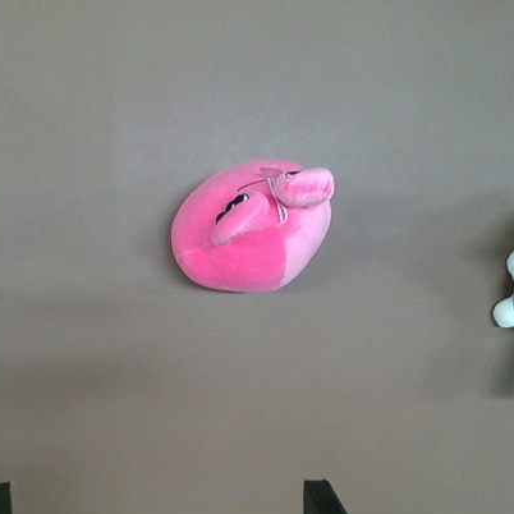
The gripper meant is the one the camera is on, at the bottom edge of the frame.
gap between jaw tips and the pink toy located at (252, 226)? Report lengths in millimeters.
About 354 mm straight-line.
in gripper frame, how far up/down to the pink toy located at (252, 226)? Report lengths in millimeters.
You'd move 102 mm up.
